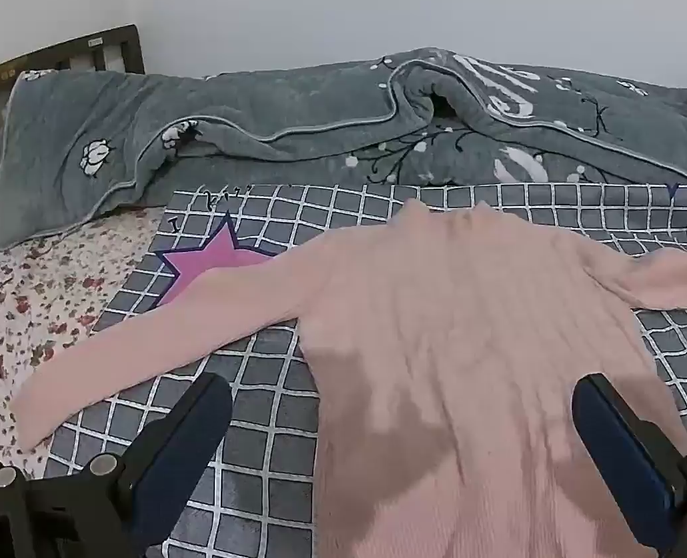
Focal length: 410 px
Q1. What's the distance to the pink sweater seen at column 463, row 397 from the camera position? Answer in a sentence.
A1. The pink sweater seen at column 463, row 397 lies at roughly 32.9 cm from the camera.

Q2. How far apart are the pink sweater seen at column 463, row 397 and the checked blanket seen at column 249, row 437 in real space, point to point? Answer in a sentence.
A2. As the crow flies, the pink sweater seen at column 463, row 397 to the checked blanket seen at column 249, row 437 is 18.5 cm.

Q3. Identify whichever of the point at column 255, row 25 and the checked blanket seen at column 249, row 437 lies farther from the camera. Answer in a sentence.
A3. Ranking the point at column 255, row 25 and the checked blanket seen at column 249, row 437 by depth, the farther comes out as the point at column 255, row 25.

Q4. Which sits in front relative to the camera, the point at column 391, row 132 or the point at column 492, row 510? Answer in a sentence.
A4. Weighing the point at column 391, row 132 against the point at column 492, row 510 for camera distance, the nearer is the point at column 492, row 510.

